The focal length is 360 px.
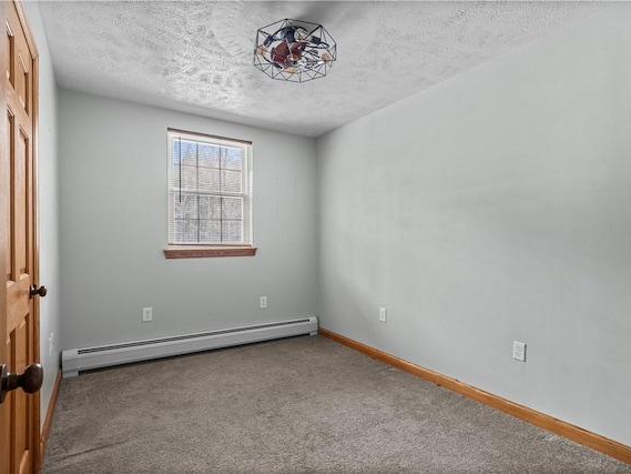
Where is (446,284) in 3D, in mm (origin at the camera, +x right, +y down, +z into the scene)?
(997, 363, 2779)

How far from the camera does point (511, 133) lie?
2.36 meters

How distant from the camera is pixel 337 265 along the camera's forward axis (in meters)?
3.97

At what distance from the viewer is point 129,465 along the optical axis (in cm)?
180

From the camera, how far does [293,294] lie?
4171 mm

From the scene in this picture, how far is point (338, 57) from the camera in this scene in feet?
7.97

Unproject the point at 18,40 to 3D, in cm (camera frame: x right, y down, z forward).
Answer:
(-113, -75, 139)

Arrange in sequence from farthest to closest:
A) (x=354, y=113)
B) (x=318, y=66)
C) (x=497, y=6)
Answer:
(x=354, y=113), (x=318, y=66), (x=497, y=6)

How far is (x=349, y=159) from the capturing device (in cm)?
378

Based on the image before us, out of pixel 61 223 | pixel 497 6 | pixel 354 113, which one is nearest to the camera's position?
pixel 497 6

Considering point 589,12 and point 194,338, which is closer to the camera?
point 589,12

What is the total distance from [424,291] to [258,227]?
189cm

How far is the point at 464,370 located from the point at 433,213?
1.18 metres

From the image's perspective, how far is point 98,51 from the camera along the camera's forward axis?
238cm

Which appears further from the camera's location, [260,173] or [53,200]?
[260,173]

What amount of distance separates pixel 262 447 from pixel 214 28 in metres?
2.35

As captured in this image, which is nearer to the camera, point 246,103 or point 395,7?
point 395,7

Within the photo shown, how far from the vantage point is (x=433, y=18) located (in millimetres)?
1997

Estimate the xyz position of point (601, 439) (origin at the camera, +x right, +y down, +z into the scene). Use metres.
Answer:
(1.52, 1.07, 1.94)

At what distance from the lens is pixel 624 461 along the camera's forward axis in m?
1.85

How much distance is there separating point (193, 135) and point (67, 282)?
67.6 inches

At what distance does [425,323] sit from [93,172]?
120 inches

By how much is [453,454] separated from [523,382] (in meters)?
0.74
